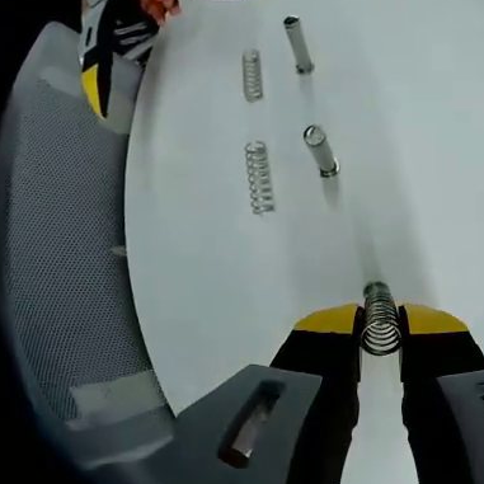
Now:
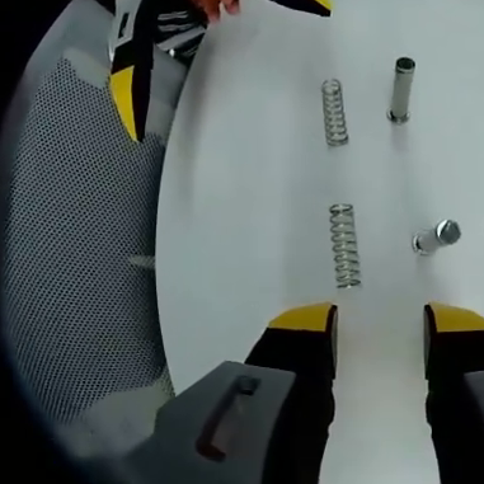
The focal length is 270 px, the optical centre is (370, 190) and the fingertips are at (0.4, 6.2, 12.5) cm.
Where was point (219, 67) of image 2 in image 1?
[169, 60]
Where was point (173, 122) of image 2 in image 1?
[134, 114]
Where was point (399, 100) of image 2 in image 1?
[299, 54]
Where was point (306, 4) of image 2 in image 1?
out of view
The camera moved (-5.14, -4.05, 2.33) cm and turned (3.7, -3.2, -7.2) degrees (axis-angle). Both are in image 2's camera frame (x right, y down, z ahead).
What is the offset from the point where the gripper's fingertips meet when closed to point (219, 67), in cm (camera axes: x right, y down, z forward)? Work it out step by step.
Same point in image 1: (169, 60)
Lens distortion: too large to triangulate
Depth by eye ≈ 22.0 cm
Right of the camera ≈ -15.3 cm
Down from the camera ≈ -12.4 cm
From the fingertips = (right, down, depth) - fingertips = (-15.3, -12.4, 22.0) - (0.4, 6.2, 12.5) = (-15.7, -18.6, 9.5) cm
Would the fingertips close on that exact spot? no
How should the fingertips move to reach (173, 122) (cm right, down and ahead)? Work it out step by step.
Same point in image 1: (134, 114)
Lens distortion: too large to triangulate
Depth by eye ≈ 20.3 cm
Right of the camera ≈ -19.1 cm
Down from the camera ≈ -6.6 cm
From the fingertips = (right, down, depth) - fingertips = (-19.1, -6.6, 20.3) - (0.4, 6.2, 12.5) = (-19.5, -12.8, 7.8) cm
Would the fingertips close on that exact spot? no
